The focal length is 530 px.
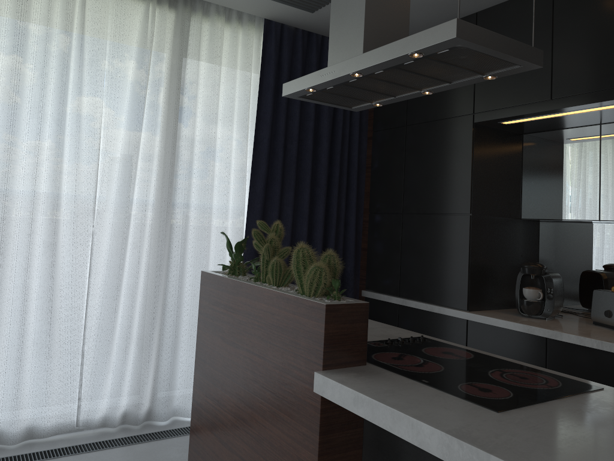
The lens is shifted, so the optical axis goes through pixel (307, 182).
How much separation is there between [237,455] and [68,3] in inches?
95.5

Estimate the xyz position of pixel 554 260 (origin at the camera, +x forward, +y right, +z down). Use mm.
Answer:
(3363, 1570, 492)

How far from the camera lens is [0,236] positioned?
267 centimetres

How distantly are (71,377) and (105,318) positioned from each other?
34cm

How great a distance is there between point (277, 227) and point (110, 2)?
182 cm

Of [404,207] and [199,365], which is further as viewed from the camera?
[404,207]

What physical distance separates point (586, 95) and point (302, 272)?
1740 millimetres

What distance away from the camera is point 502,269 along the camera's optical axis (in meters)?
3.25

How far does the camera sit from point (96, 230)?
2.95 meters

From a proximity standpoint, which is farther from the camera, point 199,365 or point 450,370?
point 199,365

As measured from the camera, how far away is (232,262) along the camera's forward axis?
7.83ft

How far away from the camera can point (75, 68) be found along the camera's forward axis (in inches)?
116

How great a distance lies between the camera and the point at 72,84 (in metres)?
2.94

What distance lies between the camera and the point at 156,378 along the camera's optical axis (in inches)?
123

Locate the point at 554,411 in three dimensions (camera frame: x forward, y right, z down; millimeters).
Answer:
(1380, 645, 594)

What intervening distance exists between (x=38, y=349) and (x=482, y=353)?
2234mm

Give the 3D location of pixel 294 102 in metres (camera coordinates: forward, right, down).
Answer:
(3.64, -0.09, -0.56)

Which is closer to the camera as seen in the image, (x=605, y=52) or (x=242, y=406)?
(x=242, y=406)

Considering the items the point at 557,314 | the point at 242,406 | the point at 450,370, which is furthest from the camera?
the point at 557,314

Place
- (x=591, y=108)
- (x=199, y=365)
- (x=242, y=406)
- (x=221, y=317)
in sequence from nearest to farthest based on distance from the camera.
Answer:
(x=242, y=406)
(x=221, y=317)
(x=199, y=365)
(x=591, y=108)

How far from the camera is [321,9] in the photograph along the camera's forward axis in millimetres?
3316

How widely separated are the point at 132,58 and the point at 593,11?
2.50 metres

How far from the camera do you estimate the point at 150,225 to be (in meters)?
3.17
